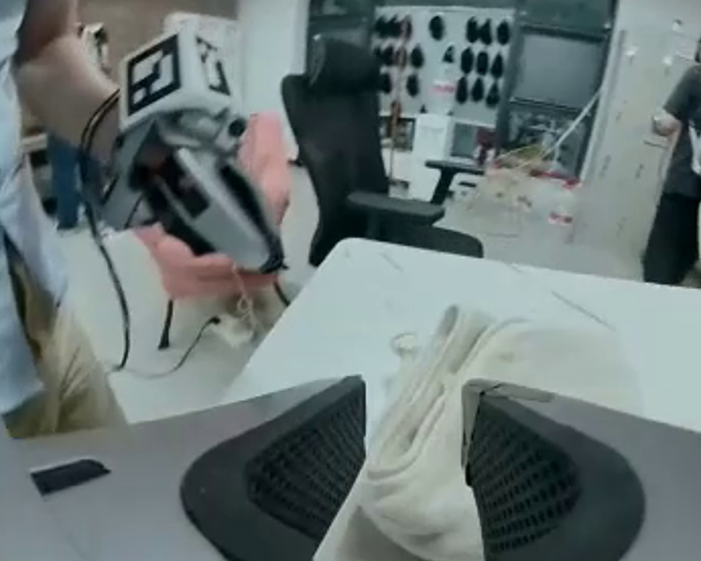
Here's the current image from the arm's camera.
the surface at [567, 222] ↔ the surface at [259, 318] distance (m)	2.3
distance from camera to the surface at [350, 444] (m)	0.1
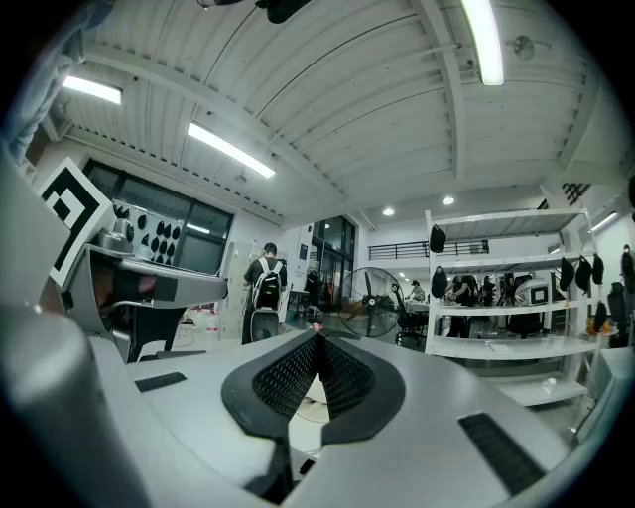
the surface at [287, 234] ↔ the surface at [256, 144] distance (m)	2.5
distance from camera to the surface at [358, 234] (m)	7.6
